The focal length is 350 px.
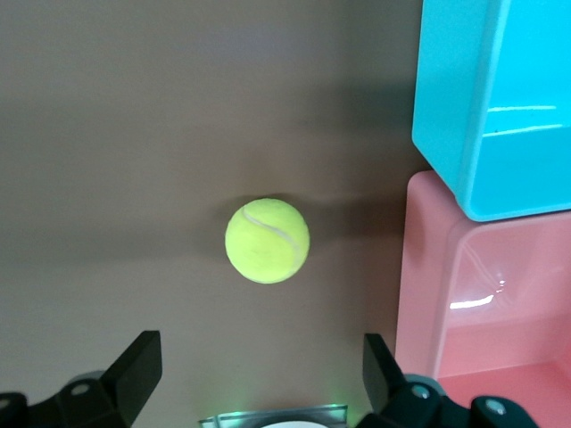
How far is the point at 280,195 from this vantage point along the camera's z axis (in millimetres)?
293

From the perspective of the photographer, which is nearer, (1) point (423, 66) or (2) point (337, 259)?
(1) point (423, 66)

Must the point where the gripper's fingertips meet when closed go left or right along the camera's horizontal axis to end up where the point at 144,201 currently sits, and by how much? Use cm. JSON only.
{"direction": "left", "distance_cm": 10.8}

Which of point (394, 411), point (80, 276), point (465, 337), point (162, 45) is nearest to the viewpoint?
point (394, 411)

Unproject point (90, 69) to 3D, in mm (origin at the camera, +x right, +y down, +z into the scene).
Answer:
(-134, -99, 232)

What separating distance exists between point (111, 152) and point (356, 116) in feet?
0.619

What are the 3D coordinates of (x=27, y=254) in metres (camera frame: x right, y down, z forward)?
(-0.227, 0.034, 0.298)

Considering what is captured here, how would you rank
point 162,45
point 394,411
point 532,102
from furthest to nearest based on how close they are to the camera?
point 532,102 → point 162,45 → point 394,411

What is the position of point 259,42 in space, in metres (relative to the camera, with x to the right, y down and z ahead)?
(-0.019, -0.118, 0.233)

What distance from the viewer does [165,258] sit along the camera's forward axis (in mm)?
314

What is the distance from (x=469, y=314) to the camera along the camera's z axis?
1.266ft

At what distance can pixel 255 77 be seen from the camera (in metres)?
0.244

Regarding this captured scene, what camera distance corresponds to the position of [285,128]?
0.868 feet

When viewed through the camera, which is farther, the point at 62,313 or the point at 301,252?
the point at 62,313

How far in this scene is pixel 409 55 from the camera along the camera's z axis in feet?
0.808

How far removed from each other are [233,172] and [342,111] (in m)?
0.098

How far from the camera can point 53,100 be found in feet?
0.784

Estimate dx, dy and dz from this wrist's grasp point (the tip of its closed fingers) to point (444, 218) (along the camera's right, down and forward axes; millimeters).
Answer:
(115, -57, 66)

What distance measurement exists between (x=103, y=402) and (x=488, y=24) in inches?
8.21

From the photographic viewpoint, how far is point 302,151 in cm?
27.5

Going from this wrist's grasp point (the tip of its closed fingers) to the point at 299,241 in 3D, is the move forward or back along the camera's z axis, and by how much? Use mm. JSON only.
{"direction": "forward", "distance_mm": 110}

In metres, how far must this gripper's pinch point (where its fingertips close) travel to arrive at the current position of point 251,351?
0.246

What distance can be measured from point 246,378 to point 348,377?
126mm

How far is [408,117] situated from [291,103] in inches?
3.64

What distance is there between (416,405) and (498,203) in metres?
0.159

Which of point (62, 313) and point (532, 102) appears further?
point (62, 313)

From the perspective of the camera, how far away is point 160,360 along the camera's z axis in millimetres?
151
